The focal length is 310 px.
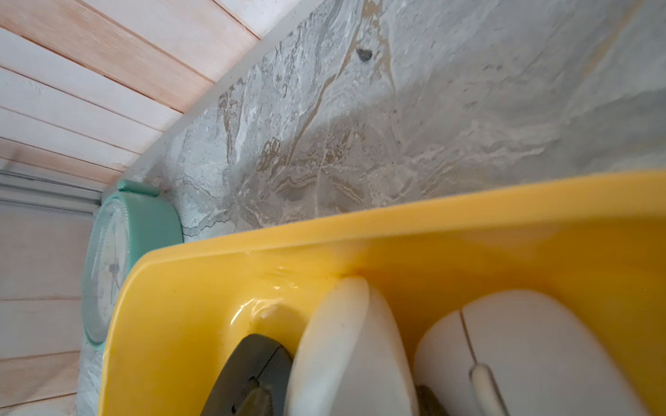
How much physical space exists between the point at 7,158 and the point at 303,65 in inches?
17.44

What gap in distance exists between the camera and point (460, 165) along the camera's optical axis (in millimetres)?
116

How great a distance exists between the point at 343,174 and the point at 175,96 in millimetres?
243

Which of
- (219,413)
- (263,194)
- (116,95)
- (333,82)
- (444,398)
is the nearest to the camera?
(444,398)

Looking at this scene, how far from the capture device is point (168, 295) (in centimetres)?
15.4

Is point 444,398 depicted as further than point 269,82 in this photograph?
No

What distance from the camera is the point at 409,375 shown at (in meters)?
0.078

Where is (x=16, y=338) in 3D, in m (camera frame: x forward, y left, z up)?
(0.421, 0.421, -0.162)

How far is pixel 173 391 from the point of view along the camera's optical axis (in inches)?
6.44

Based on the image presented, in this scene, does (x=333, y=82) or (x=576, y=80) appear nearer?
(x=576, y=80)

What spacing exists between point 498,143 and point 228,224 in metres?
0.170

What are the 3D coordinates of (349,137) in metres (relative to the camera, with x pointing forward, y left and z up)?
(0.155, -0.008, 0.032)

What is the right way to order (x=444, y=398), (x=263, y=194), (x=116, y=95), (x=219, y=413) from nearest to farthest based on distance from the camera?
1. (x=444, y=398)
2. (x=219, y=413)
3. (x=263, y=194)
4. (x=116, y=95)

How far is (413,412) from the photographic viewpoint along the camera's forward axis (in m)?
0.072

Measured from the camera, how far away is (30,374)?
42.3cm

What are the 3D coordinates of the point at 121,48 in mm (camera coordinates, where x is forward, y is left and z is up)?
(265, 172, 121)

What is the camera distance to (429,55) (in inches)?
5.20

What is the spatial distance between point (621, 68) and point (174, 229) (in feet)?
0.898

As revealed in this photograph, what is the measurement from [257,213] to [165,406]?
0.107 m

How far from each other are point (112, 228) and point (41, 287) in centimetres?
29.2

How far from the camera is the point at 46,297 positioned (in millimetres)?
453

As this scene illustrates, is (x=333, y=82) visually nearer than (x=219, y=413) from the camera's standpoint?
No

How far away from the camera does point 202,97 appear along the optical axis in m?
0.308
